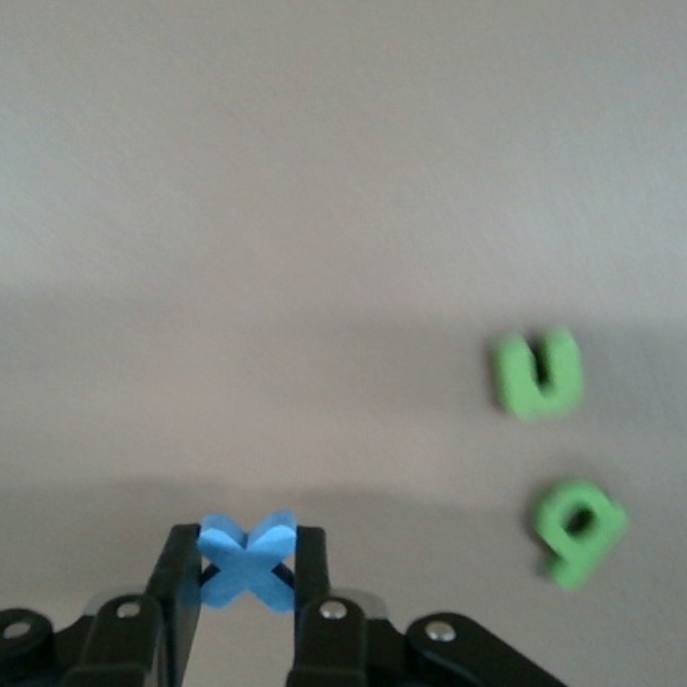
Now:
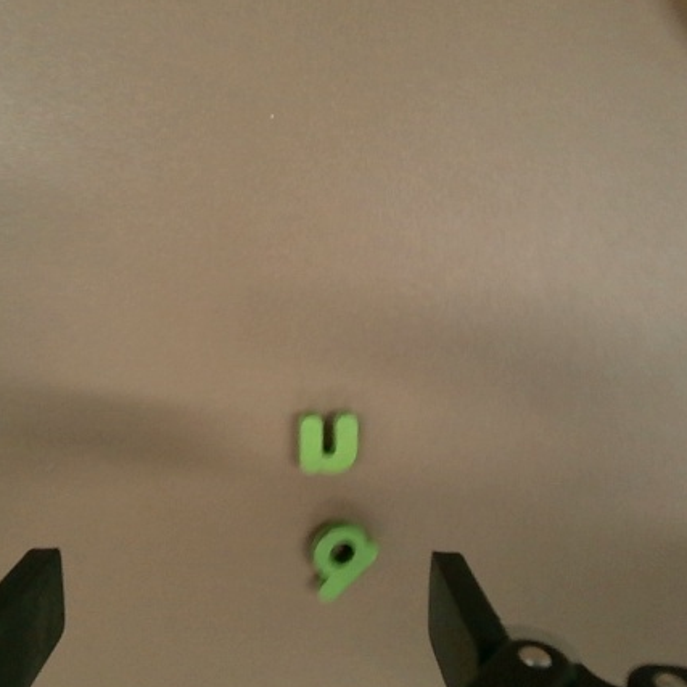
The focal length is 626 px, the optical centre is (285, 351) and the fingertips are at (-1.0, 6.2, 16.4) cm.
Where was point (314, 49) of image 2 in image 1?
out of view
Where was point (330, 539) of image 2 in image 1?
[560, 504]
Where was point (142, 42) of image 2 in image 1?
out of view
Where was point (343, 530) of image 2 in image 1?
[575, 490]
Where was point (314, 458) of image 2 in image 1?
[527, 395]
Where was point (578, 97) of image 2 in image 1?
out of view
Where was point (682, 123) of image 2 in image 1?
out of view
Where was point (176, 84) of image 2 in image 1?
out of view
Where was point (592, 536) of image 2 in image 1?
out of view
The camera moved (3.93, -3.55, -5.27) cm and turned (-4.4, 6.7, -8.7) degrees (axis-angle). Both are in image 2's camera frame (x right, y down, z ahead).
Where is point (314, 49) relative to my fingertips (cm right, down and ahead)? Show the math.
Same point in image 1: out of view, so can't triangulate
Depth by eye ≈ 23.1 cm
Right of the camera ≈ 1.1 cm
Down from the camera ≈ -11.3 cm
Offset = (right, down, depth) - fingertips = (1.1, -11.3, 23.1) - (-1.0, 6.2, 16.4) = (2.1, -17.5, 6.7) cm
Would the fingertips close on that exact spot? no
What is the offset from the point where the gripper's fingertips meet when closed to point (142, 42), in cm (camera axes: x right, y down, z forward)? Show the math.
Same point in image 1: out of view, so can't triangulate
Depth by eye ≈ 22.6 cm
Right of the camera = (x - centre x) * depth / focal length = (142 - 285) * 22.6 / 626 = -5.2 cm
Down from the camera = (y - centre y) * depth / focal length = (42 - 351) * 22.6 / 626 = -11.2 cm
Offset = (right, down, depth) - fingertips = (-5.2, -11.2, 22.6) - (-1.0, 6.2, 16.4) = (-4.2, -17.4, 6.2) cm
Would the fingertips close on that exact spot? no
